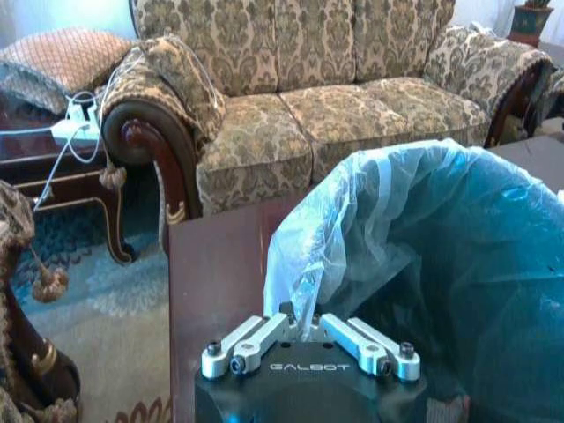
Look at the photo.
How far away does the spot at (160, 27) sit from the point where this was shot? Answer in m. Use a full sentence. The distance from the camera to the spot at (160, 27) comes out to 1.443 metres.
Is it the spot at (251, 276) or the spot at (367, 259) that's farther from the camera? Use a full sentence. In this photo, of the spot at (251, 276) and the spot at (367, 259), the more distant one is the spot at (251, 276).
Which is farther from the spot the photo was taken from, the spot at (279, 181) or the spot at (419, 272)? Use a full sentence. When the spot at (279, 181) and the spot at (419, 272) are compared by camera distance, the farther is the spot at (279, 181).
